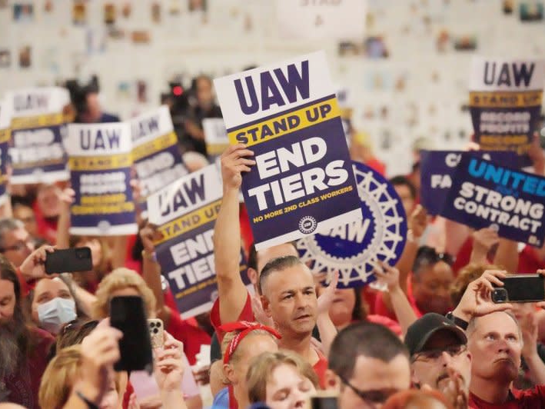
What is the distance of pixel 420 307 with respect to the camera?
44.9 feet

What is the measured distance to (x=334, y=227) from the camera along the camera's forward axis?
11.2m

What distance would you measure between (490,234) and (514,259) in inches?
10.3

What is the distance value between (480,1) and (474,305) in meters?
18.7

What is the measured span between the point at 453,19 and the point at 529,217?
15009 millimetres

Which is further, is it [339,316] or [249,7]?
[249,7]

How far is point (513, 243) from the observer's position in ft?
44.1

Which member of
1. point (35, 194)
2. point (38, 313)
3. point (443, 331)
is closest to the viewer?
point (443, 331)

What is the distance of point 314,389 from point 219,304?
2.19 m

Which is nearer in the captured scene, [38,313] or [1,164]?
[38,313]

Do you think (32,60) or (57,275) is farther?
(32,60)

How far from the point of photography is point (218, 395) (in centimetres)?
980

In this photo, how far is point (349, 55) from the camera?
28020mm

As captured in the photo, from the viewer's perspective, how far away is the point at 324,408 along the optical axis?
7.19 meters

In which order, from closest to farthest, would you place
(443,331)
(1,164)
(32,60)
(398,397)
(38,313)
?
(398,397), (443,331), (38,313), (1,164), (32,60)

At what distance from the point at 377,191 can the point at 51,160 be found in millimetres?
7271

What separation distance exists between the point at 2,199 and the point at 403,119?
12.1 meters

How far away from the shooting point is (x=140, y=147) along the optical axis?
18.0 meters

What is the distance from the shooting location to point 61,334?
10035 millimetres

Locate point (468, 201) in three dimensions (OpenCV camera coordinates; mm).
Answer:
(1023, -18, 13333)

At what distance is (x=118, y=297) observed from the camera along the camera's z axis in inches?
286

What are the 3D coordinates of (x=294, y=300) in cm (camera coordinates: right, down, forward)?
(9, 38, 1011)

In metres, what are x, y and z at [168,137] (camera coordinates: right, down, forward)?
(-0.73, -0.47, 17.89)
